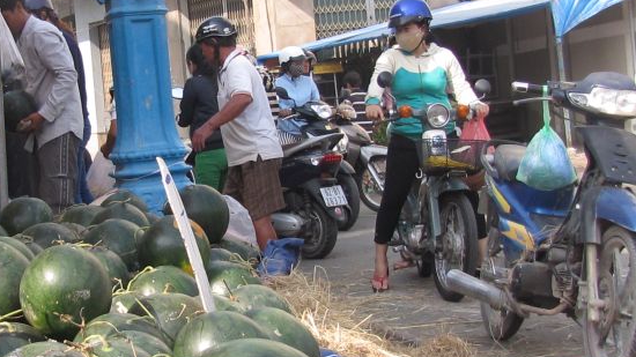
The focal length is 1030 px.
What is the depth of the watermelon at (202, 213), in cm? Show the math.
Opposite edges: (181, 188), (222, 238)
Real size ≈ 31.4 cm
Size in pixels = √((222 - 181)² + (238 - 188)²) = 65 px
Distance from the camera = focal length × real size / size in pixels = 1030 × 31.4 / 65 = 497.6 cm
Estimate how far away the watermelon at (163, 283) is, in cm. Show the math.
Opposite edges: (128, 285), (197, 286)
Real size ≈ 24.3 cm
Size in pixels = √((197 - 128)² + (286 - 285)²) = 69 px
Distance from the camera = focal length × real size / size in pixels = 1030 × 24.3 / 69 = 362.7 cm
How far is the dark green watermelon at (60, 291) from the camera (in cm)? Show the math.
Opposite edges: (65, 244), (65, 339)
Real size ≈ 29.3 cm
Size in pixels = 339 - 244 = 95 px
Distance from the camera = focal length × real size / size in pixels = 1030 × 29.3 / 95 = 317.7 cm
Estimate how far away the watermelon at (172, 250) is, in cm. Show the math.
Opposite edges: (138, 248), (211, 248)
Real size ≈ 29.1 cm
Size in pixels = 211 - 138 = 73 px
Distance from the camera = focal length × real size / size in pixels = 1030 × 29.1 / 73 = 410.6 cm
